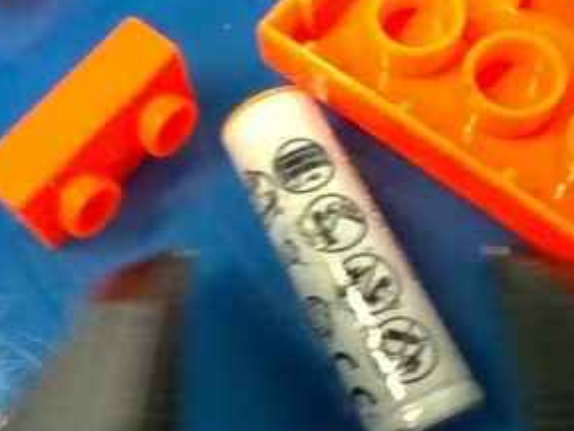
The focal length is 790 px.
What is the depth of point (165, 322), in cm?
8.2
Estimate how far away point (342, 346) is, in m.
0.098
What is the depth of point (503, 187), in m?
0.100
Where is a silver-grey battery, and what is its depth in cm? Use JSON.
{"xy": [352, 273], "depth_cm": 9.8}
